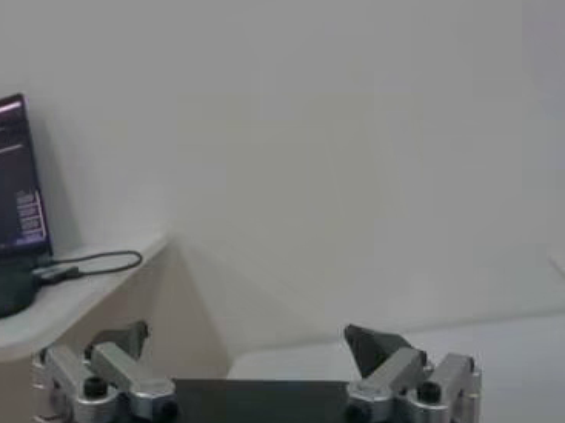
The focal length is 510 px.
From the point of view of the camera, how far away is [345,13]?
65.0 centimetres

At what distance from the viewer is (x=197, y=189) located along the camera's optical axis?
73.1 centimetres

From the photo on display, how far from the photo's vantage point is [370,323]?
28.82 inches

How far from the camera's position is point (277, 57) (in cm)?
67.4

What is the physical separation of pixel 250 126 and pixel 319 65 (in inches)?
4.83

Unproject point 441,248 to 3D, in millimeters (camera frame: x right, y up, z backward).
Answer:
(207, -49, -695)

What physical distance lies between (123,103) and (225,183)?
7.50 inches

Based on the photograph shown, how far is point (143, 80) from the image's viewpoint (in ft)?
2.323

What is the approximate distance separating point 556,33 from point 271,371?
1.798 ft

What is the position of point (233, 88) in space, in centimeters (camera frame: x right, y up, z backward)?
(-6.9, 16.9, -69.2)

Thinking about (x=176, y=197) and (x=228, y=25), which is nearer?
(x=228, y=25)

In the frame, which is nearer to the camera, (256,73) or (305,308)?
(256,73)

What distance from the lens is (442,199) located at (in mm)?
681

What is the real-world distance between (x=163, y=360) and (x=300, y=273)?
273mm

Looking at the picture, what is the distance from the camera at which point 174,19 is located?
683 millimetres

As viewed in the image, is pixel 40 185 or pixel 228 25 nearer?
pixel 228 25

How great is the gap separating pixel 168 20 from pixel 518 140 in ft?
1.575

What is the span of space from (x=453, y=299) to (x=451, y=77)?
29.0 cm

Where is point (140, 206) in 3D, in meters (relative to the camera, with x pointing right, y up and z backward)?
(-0.216, 0.007, -0.750)

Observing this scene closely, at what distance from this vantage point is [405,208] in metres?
0.691

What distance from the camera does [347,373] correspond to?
25.82 inches
